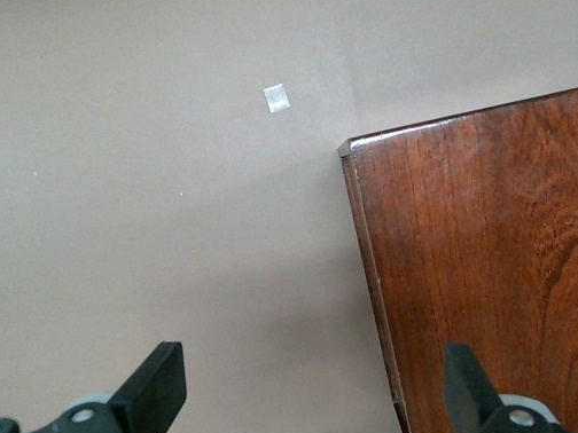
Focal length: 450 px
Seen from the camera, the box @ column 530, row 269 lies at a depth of 33.4 cm.
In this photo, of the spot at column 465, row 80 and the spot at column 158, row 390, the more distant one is the spot at column 465, row 80.
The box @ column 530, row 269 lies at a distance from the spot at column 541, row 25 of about 33.8 cm.
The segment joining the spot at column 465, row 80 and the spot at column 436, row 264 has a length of 28.6 cm.
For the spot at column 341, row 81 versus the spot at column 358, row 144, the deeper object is the spot at column 341, row 81.
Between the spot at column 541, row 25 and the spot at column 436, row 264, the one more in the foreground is the spot at column 436, row 264.
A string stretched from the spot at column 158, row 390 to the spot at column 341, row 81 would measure 45.6 cm.
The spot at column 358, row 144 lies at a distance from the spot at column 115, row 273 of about 37.8 cm.
